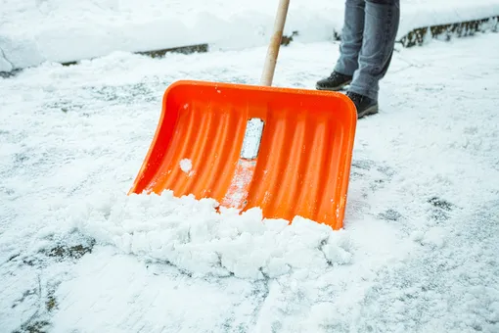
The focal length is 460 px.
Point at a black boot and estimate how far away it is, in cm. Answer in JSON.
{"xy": [334, 81], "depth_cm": 213.1}
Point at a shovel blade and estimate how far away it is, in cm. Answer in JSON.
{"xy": [276, 161], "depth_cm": 130.6}
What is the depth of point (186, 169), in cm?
133.3
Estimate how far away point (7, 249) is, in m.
1.120
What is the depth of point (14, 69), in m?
2.245
